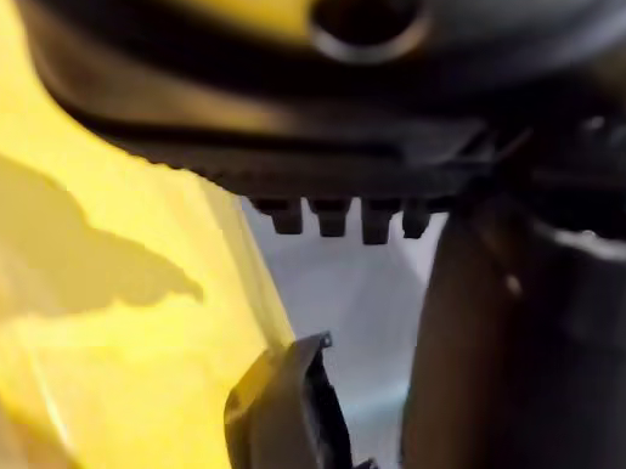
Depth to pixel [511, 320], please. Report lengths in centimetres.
4.6 cm
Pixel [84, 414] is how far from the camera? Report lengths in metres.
0.116 m
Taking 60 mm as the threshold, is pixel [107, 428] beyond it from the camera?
Yes
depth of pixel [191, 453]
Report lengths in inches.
4.8 in
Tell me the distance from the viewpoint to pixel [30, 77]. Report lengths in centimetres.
13.8 cm
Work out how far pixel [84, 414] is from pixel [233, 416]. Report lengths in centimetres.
4.4 cm
